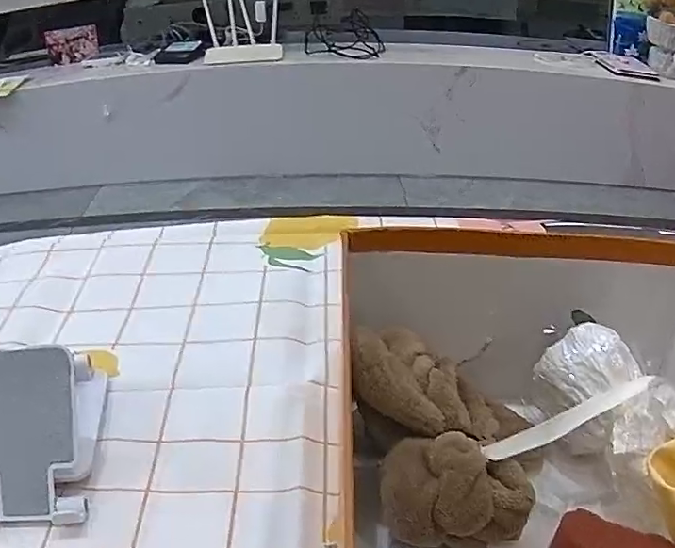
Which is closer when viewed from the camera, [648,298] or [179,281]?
[648,298]

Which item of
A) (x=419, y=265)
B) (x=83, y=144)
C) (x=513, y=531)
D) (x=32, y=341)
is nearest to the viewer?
(x=513, y=531)

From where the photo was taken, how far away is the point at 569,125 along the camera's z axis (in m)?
1.685

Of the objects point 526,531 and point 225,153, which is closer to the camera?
point 526,531

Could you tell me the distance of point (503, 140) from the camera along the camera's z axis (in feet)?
5.593

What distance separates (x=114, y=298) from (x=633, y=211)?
1.478 metres

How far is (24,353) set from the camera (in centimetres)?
32.6

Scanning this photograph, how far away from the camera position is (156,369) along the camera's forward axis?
41.9 centimetres

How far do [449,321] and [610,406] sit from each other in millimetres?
100

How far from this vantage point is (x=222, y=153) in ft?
5.596

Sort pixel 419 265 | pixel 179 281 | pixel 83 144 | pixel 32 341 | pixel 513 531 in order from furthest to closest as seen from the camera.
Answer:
pixel 83 144
pixel 179 281
pixel 32 341
pixel 419 265
pixel 513 531

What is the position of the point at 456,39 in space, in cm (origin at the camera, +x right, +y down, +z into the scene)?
(33.2, -63.4, 180.1)

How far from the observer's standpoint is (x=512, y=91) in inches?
64.94

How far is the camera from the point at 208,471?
0.346 metres

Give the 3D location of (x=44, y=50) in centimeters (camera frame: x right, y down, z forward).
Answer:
(-79.1, -66.2, 180.0)

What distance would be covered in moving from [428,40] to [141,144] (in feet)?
2.601

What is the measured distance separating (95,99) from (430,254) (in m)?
1.466

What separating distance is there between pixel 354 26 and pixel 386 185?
459mm

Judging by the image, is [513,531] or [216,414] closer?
[513,531]

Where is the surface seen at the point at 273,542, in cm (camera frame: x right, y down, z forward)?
(-2.8, 12.4, 30.8)

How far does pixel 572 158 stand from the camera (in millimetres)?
1724

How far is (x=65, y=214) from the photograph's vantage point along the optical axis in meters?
1.601
